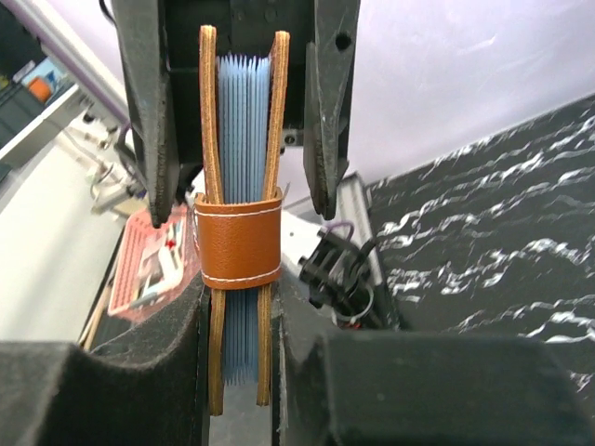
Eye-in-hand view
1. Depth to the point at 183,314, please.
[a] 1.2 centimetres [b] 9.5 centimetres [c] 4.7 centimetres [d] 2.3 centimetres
b
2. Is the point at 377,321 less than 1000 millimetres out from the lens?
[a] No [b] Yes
b
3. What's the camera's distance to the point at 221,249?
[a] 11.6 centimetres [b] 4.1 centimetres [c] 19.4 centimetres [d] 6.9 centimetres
a
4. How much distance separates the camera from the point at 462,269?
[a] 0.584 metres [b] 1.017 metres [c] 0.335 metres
a
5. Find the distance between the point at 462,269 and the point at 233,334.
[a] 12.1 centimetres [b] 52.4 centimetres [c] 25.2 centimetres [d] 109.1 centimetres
b
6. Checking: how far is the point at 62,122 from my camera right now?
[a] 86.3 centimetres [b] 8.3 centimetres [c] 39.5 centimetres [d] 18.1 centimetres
a
